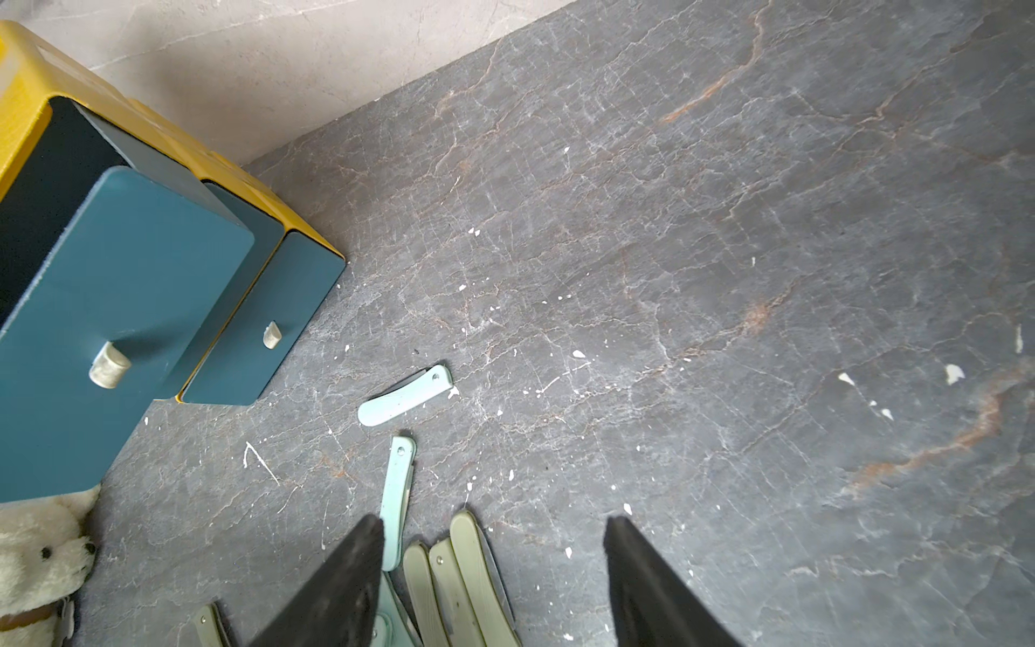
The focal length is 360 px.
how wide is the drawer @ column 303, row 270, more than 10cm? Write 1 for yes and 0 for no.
0
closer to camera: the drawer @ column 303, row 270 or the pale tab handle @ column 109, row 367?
the pale tab handle
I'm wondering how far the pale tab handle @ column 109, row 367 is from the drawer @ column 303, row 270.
0.189m
